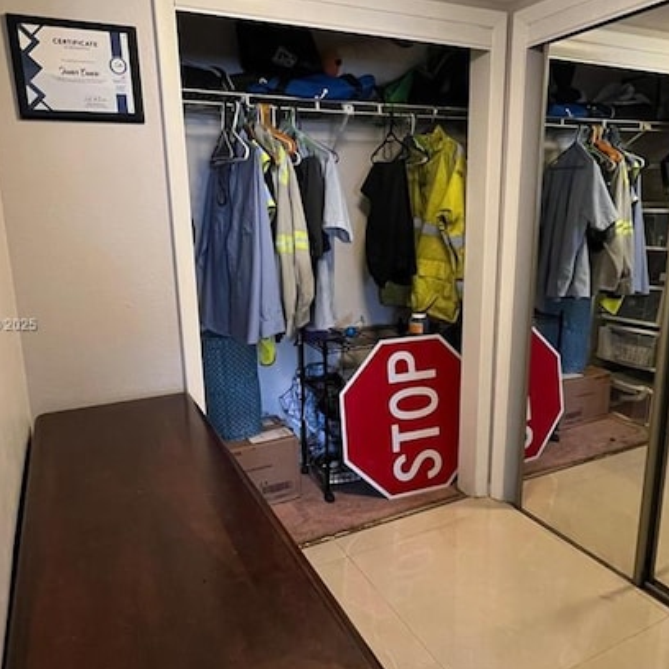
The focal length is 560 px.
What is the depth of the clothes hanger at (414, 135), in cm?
275.3
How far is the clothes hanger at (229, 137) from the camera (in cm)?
232.8
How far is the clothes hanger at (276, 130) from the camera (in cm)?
237.1
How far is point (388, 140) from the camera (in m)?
2.81
